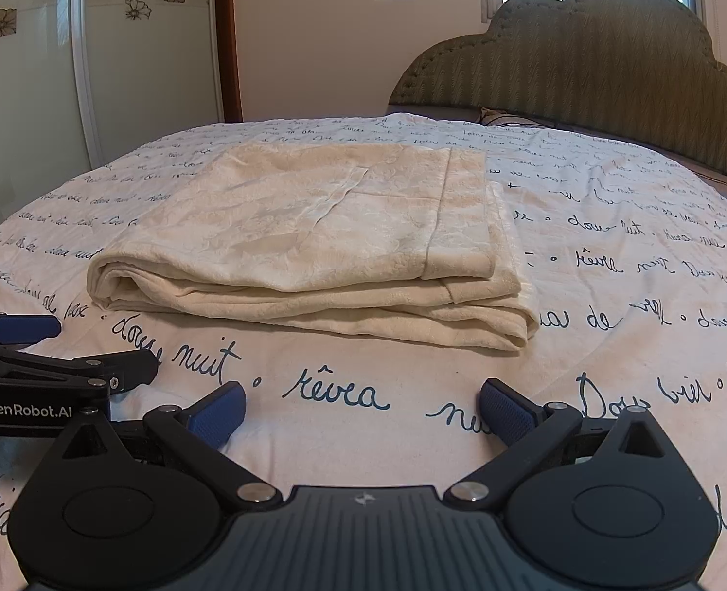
Depth check: which is nearer the camera, the point at (324, 305) or the point at (210, 51)?
Answer:
The point at (324, 305)
How far back from the lens is the point at (424, 2)?
Answer:
1.125 m
What's nearer the camera in this picture, the point at (260, 76) or the point at (480, 91)?
Answer:
The point at (480, 91)
Would you say the point at (627, 244) sits under 0.1 m away from the camera? (Y/N)
Answer:
N
Estimate how far from the lens the point at (267, 318) is.
Answer:
0.165 m
